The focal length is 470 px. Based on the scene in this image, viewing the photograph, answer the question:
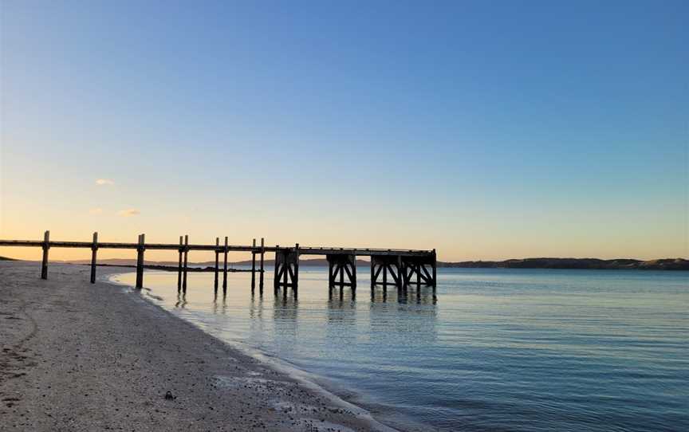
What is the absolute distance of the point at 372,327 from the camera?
955 inches

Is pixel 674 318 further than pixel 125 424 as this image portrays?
Yes

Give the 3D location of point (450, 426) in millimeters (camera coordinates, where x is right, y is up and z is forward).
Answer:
(2083, -4112, 9250)

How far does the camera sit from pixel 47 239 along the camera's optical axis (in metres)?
41.7

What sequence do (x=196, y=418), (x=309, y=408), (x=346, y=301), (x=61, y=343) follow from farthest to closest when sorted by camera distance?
(x=346, y=301)
(x=61, y=343)
(x=309, y=408)
(x=196, y=418)

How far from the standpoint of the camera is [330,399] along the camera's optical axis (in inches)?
408

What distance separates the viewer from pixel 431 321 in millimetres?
27344

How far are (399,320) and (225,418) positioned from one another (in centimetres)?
2055

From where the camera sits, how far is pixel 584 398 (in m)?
11.8

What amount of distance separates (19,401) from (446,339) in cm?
1639

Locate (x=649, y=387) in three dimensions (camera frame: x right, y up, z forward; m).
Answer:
(8.40, -4.74, 13.02)

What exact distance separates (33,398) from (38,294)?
74.6 feet

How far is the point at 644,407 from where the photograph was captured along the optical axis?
441 inches

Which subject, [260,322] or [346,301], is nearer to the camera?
[260,322]

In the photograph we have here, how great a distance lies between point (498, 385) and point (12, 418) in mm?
10784

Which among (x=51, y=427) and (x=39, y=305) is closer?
(x=51, y=427)

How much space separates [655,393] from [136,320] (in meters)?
19.4

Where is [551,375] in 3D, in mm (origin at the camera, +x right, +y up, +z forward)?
(6164, -4762, 14078)

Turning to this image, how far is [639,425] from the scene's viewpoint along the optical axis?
9.91 m

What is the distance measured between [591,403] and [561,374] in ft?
10.4

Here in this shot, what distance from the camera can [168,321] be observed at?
2205 cm

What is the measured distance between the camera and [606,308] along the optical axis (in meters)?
40.5

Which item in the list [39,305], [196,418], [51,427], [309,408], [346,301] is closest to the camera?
[51,427]
